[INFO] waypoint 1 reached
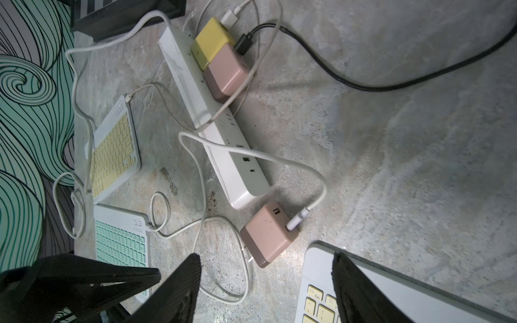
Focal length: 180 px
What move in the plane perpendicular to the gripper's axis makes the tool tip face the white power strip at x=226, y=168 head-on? 0.036 m left, 0.005 m up
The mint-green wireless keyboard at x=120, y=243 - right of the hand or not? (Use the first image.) No
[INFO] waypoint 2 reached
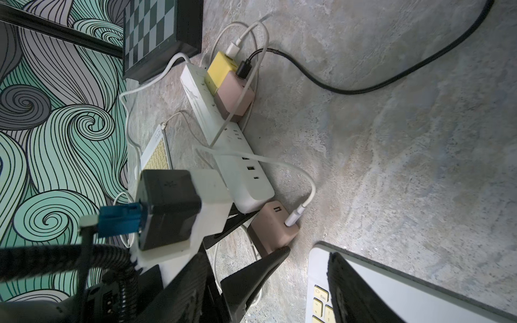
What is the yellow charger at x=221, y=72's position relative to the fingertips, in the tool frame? 0.057 m left, 0.077 m up, 0.197 m forward
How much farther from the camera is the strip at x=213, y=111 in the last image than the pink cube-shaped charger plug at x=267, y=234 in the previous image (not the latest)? 0.063 m
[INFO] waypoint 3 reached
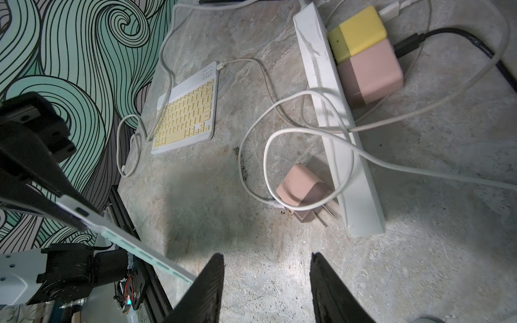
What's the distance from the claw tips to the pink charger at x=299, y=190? ~0.095 m
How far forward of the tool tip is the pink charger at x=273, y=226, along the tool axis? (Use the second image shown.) ~0.077 m
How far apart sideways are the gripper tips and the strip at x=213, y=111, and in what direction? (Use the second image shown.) 0.066 m left
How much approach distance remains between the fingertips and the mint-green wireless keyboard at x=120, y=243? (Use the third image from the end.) ~0.204 m
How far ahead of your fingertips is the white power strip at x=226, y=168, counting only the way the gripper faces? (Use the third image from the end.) ~0.086 m
